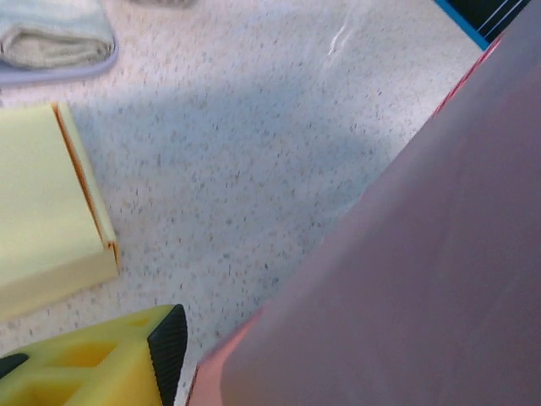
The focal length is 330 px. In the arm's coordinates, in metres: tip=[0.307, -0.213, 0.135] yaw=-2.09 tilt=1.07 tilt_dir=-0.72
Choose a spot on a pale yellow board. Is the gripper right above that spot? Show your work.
Pale yellow board: pixel (47, 226)
Where the gripper would land: (204, 366)
Error right in the picture ≈ -0.091 m
Error up in the picture ≈ 0.054 m
Picture right, in the arm's axes = (cos(yaw), sin(yaw)) = (cos(-2.09), sin(-2.09)) = (-0.496, -0.868)
Picture up, in the arm's axes = (-sin(yaw), cos(yaw)) = (0.868, -0.496)
Move = error right × picture right + error up × picture up = -0.091 × (-0.496, -0.868) + 0.054 × (0.868, -0.496) = (0.092, 0.052) m
New position = tip + move = (0.307, -0.213) + (0.092, 0.052) = (0.399, -0.161) m
Length of the move = √(0.092² + 0.052²) = 0.106 m
Lined up (within 0.02 m)? 0.106 ≥ 0.02, so no
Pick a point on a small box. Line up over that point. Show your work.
Small box: pixel (59, 251)
Where the gripper would land: (204, 366)
Error right in the picture ≈ -0.082 m
Error up in the picture ≈ 0.042 m
Picture right, in the arm's axes = (cos(yaw), sin(yaw)) = (cos(-2.09), sin(-2.09)) = (-0.496, -0.868)
Picture up, in the arm's axes = (-sin(yaw), cos(yaw)) = (0.868, -0.496)
Move = error right × picture right + error up × picture up = -0.082 × (-0.496, -0.868) + 0.042 × (0.868, -0.496) = (0.077, 0.050) m
New position = tip + move = (0.307, -0.213) + (0.077, 0.050) = (0.384, -0.163) m
Length of the move = √(0.077² + 0.050²) = 0.092 m
Already lined up (within 0.02 m)? 0.092 ≥ 0.02, so no
